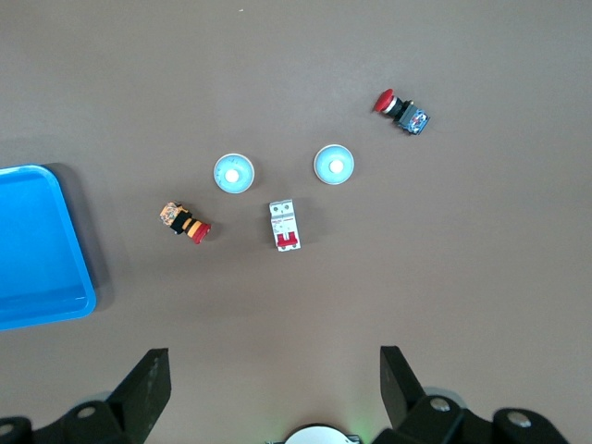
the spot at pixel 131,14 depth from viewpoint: 52 centimetres.
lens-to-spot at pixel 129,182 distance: 58 centimetres.
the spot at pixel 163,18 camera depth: 52 centimetres.
